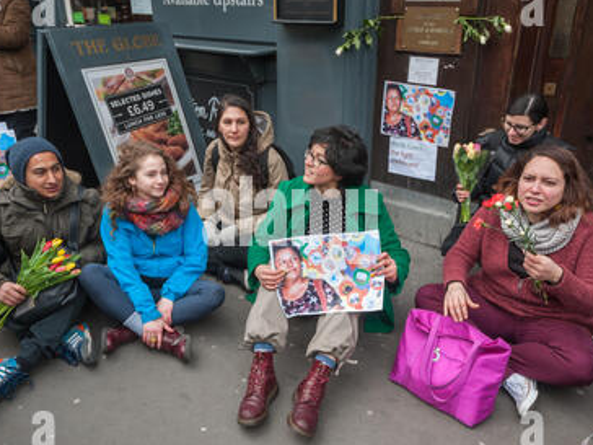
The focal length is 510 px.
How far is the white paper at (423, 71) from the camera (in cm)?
374.0
